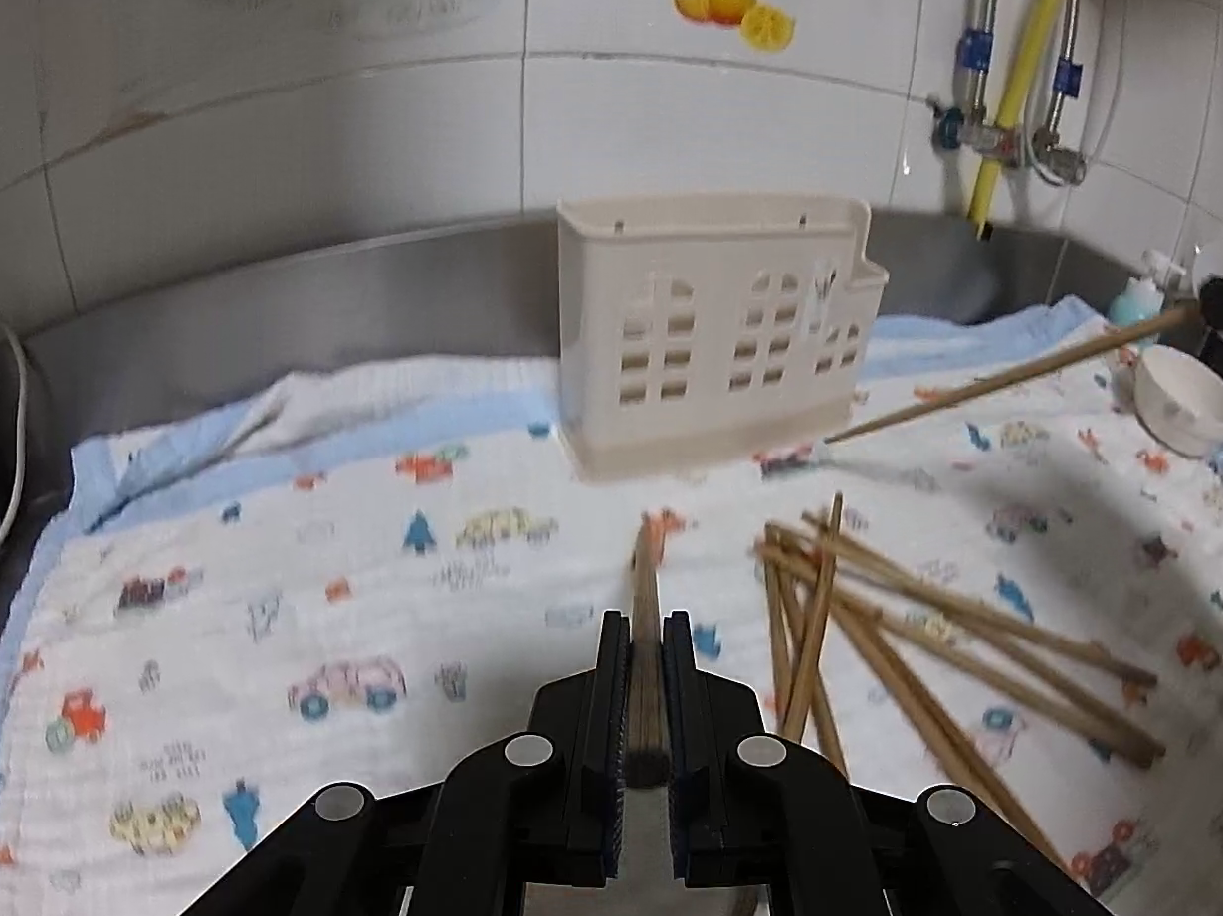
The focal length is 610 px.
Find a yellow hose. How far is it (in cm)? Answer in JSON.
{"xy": [1047, 22], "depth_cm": 35.3}
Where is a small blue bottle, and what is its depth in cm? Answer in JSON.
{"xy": [1138, 300], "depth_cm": 47.5}
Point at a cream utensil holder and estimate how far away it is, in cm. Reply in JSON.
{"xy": [713, 330], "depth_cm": 30.2}
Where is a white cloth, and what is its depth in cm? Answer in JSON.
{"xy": [245, 589], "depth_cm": 25.3}
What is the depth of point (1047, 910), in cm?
4.5
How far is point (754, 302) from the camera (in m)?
0.301
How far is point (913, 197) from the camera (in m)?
0.494
